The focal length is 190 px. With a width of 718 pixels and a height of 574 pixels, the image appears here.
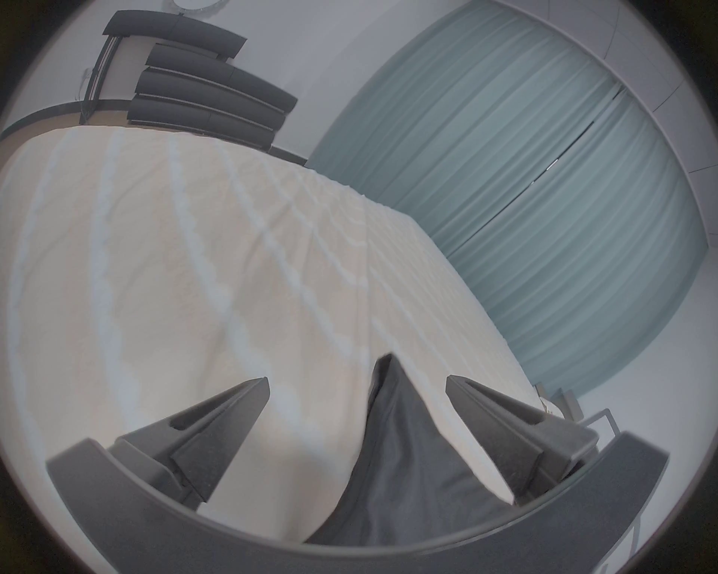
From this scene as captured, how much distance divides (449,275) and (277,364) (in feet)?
2.544

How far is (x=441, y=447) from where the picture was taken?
152 millimetres

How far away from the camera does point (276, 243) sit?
0.191 meters

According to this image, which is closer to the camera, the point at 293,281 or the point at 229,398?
the point at 229,398

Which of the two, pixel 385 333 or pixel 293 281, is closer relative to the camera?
pixel 293 281

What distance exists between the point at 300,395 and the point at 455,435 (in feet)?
0.658

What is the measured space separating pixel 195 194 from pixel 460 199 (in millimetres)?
1469

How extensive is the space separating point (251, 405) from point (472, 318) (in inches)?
27.55

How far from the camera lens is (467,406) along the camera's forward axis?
0.070m

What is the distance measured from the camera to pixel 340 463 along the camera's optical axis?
99 millimetres

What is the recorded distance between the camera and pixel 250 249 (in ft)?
0.533

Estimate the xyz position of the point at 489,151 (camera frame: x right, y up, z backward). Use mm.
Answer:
(915, 951, -1007)

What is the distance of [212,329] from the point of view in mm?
103

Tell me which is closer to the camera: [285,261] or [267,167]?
[285,261]

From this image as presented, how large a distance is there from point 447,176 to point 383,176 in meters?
0.521

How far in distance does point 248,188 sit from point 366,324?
0.735 feet

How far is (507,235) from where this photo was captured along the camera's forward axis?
42.25 inches

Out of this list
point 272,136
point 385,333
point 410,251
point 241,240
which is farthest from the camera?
point 272,136

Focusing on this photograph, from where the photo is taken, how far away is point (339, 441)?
109mm

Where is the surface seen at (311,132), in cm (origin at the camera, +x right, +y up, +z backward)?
(-44.3, 150.5, -153.5)

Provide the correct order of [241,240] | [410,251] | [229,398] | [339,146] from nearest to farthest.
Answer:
[229,398] → [241,240] → [410,251] → [339,146]

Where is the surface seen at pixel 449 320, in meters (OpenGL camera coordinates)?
(0.207, -0.074, -0.409)

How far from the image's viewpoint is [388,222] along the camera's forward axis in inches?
23.25
